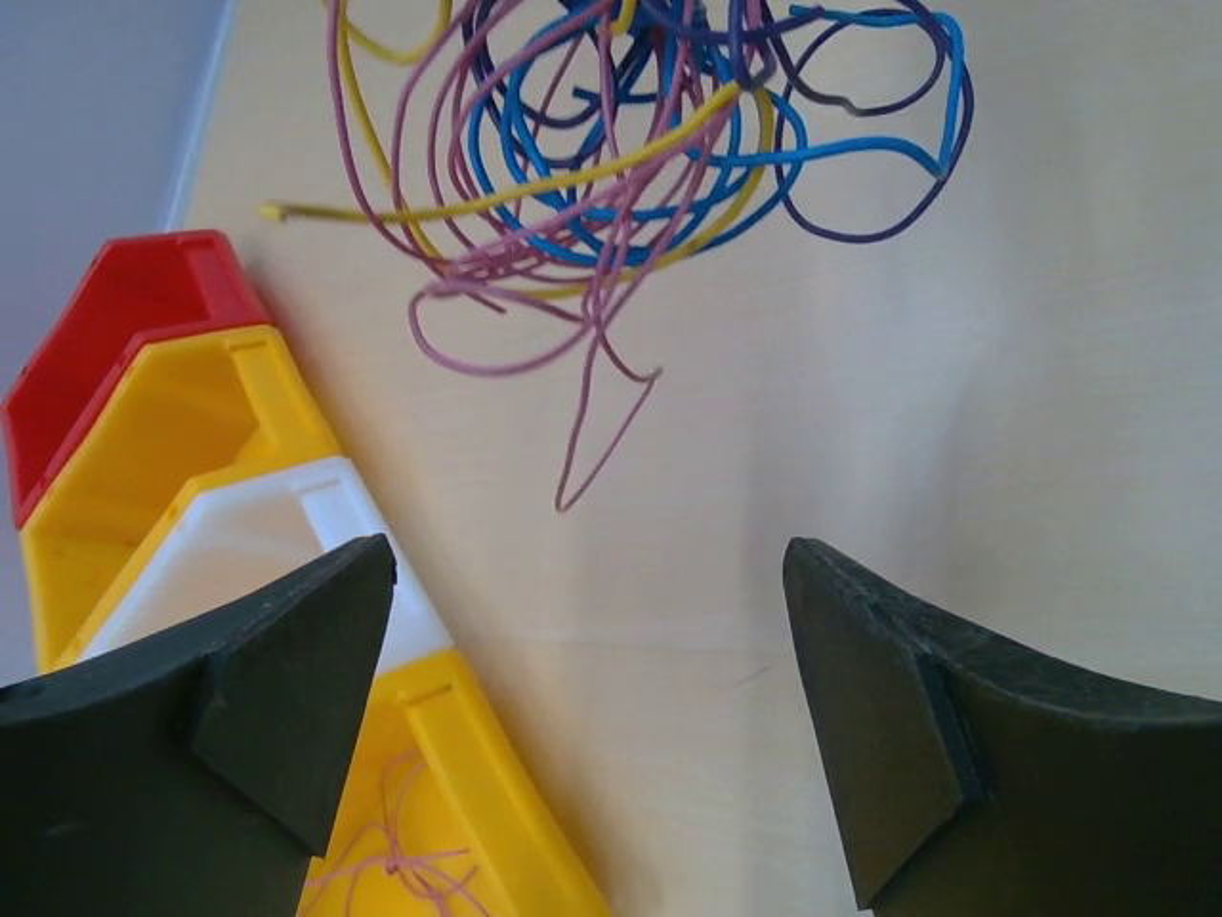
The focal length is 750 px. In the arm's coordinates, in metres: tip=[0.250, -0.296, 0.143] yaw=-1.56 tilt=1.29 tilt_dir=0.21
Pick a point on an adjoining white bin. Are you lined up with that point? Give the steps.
Adjoining white bin: pixel (249, 533)
Going straight down, the gripper lands at: (812, 622)
Gap right in the image ≈ -0.241 m
Gap up in the image ≈ 0.053 m
Image right, in the arm's axes = (cos(yaw), sin(yaw)) = (cos(-1.56), sin(-1.56)) = (0.011, -1.000)
Image up, in the arm's axes = (-sin(yaw), cos(yaw)) = (1.000, 0.011)
Move = gap right × image right + gap up × image up = -0.241 × (0.011, -1.000) + 0.053 × (1.000, 0.011) = (0.050, 0.242) m
Goal = tip + move = (0.250, -0.296) + (0.050, 0.242) = (0.300, -0.054) m
Length of the move = √(0.050² + 0.242²) = 0.247 m
Lined up (within 0.02 m)? 0.247 ≥ 0.02, so no
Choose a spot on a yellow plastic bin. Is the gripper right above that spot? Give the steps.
Yellow plastic bin: pixel (214, 409)
Going straight down, the gripper lands at: (812, 622)
Gap right in the image ≈ -0.325 m
Gap up in the image ≈ 0.143 m
Image right, in the arm's axes = (cos(yaw), sin(yaw)) = (cos(-1.56), sin(-1.56)) = (0.011, -1.000)
Image up, in the arm's axes = (-sin(yaw), cos(yaw)) = (1.000, 0.011)
Move = gap right × image right + gap up × image up = -0.325 × (0.011, -1.000) + 0.143 × (1.000, 0.011) = (0.139, 0.327) m
Goal = tip + move = (0.250, -0.296) + (0.139, 0.327) = (0.389, 0.031) m
Length of the move = √(0.139² + 0.327²) = 0.355 m
Lined up (within 0.02 m)? 0.355 ≥ 0.02, so no
